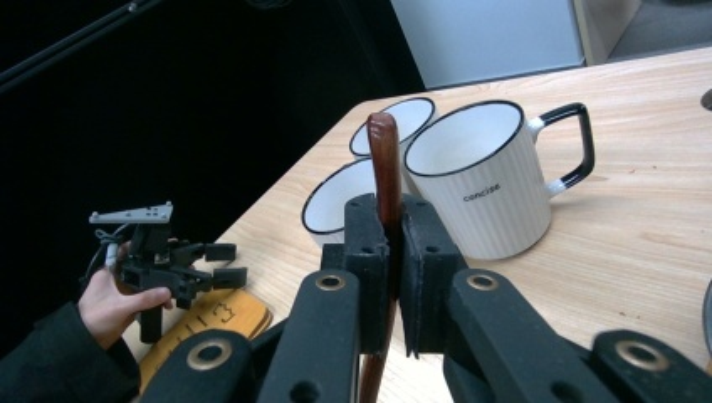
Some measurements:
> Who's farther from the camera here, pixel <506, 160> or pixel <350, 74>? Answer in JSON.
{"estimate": "pixel <350, 74>"}
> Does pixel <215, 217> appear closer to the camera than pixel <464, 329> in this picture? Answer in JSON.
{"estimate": false}
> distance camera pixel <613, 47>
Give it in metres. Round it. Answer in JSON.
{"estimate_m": 1.5}
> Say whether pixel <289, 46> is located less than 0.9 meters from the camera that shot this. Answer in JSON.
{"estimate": false}
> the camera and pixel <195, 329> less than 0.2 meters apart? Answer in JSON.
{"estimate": false}
